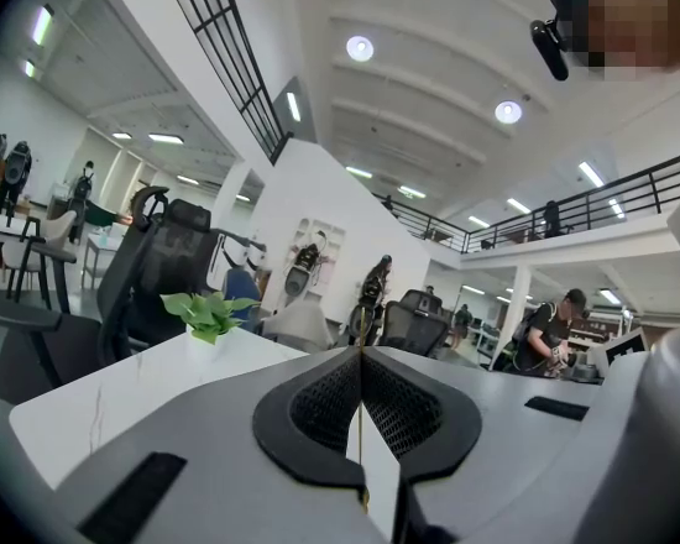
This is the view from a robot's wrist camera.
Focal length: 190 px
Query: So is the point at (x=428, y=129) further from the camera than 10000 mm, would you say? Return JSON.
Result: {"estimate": false}
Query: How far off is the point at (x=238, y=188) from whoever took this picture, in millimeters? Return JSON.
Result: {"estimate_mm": 2886}
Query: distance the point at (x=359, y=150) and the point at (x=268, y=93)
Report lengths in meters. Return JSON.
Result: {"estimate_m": 4.311}
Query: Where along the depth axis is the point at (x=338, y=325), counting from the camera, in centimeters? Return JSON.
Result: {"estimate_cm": 338.5}
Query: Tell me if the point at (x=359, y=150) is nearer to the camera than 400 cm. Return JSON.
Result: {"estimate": false}
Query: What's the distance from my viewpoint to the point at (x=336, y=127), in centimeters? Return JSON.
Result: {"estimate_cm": 544.4}
